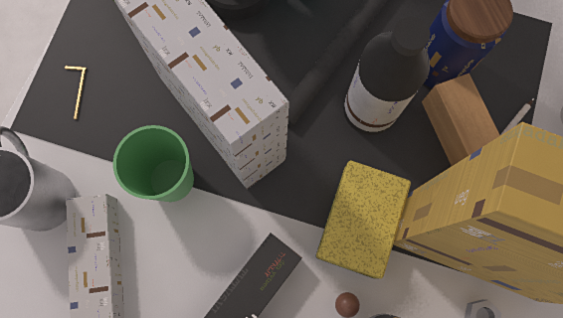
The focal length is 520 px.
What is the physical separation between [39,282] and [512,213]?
50.1 cm

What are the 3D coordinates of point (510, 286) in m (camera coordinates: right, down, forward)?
(0.242, 0.135, 0.548)

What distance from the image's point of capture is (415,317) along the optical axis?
574 mm

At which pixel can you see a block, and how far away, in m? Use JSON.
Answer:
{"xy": [460, 117], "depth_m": 0.564}

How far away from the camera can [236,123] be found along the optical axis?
0.400 metres

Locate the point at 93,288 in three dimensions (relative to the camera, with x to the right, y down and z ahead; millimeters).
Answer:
(-193, 133, 541)

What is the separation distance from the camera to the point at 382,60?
459mm

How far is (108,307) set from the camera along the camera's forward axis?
21.13 inches

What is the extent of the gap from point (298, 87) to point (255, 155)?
6.02 inches

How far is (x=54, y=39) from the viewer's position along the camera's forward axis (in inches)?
25.25

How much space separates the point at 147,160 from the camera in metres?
0.575

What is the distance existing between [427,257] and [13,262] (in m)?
0.462

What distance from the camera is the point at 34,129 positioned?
0.616m

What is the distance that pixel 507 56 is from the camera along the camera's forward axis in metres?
0.640

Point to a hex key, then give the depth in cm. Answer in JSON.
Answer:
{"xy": [81, 87], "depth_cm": 62.4}

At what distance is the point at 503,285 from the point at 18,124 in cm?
58.1
